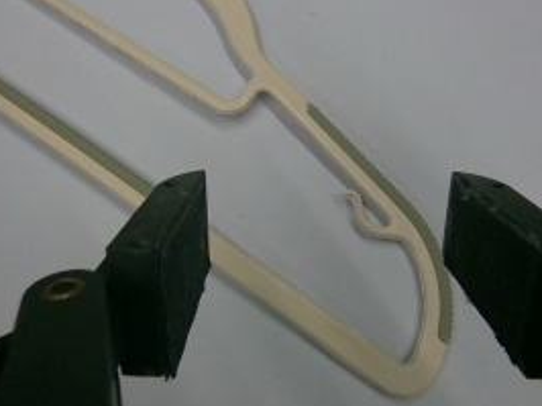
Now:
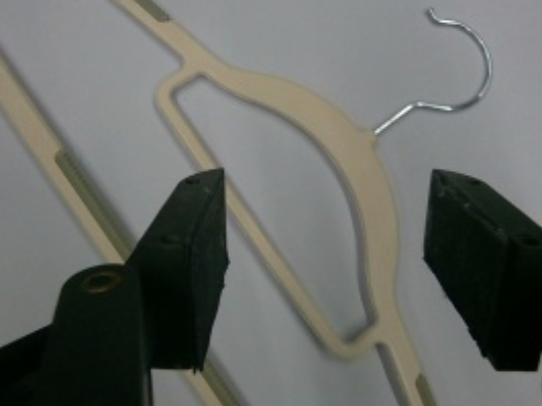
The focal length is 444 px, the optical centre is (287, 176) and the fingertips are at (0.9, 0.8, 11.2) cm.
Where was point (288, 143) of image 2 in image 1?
out of view
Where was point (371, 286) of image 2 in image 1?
[238, 49]
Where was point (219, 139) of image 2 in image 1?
out of view
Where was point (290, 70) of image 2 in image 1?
out of view
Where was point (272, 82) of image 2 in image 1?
out of view
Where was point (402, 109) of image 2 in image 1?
out of view
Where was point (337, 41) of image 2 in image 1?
out of view
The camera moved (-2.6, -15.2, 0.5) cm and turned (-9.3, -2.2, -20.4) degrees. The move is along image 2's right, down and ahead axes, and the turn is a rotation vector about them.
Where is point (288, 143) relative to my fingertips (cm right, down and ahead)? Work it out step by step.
Same point in image 1: out of view, so can't triangulate
Depth by eye ≈ 21.3 cm
Right of the camera = (x − centre x) × depth / focal length = (288 − 287) × 21.3 / 444 = 0.0 cm
Down from the camera = (y − centre y) × depth / focal length = (143 − 176) × 21.3 / 444 = -1.6 cm
Offset = (right, down, depth) − fingertips = (0.0, -1.6, 21.3) − (0.9, 0.8, 11.2) = (-0.9, -2.4, 10.1) cm
Between the fingers? no
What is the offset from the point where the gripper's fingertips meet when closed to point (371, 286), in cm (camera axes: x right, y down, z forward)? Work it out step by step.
Same point in image 1: (238, 49)
Lens distortion: small
With the camera's turn undone = (238, 49) rotated by (9.3, 2.2, 20.4) degrees = (316, -39)
Shift in y = -39 − 286 = -325 px
Pixels from centre = -39 − 176 = -215 px
Depth = (focal length × move down − pixels from centre × move ahead) / shift = (444 × (-15.2) − (-215) × 0.5) / (-325) = (-6748.8 − (-107.5)) / (-325) = -6641.3 / (-325) = 20.4 cm
Right of the camera = (x − centre x) × depth / focal length = (371 − 287) × 20.4 / 444 = 3.9 cm
Down from the camera = (y − centre y) × depth / focal length = (286 − 176) × 20.4 / 444 = 5.1 cm
Offset = (right, down, depth) − fingertips = (3.9, 5.1, 20.4) − (0.9, 0.8, 11.2) = (3.0, 4.3, 9.2) cm
Between the fingers? no
